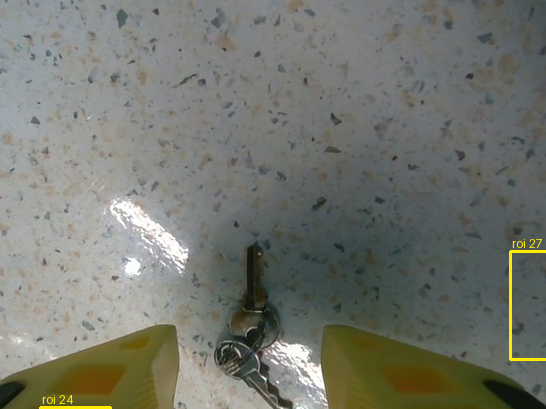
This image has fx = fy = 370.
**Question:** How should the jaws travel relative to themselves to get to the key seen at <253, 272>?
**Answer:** right 0.001 metres, up 0.010 metres and forward 0.016 metres

